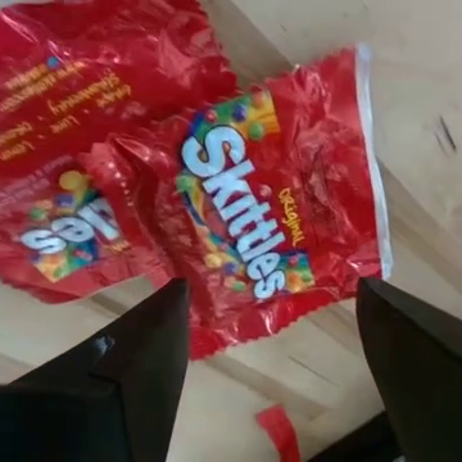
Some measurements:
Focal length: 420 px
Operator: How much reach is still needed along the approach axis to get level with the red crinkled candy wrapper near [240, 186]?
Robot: 0.009 meters
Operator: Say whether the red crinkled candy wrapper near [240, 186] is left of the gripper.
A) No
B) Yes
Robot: B) Yes
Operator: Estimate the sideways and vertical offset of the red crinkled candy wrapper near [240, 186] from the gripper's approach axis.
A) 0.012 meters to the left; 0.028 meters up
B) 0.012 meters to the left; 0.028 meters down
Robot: A) 0.012 meters to the left; 0.028 meters up
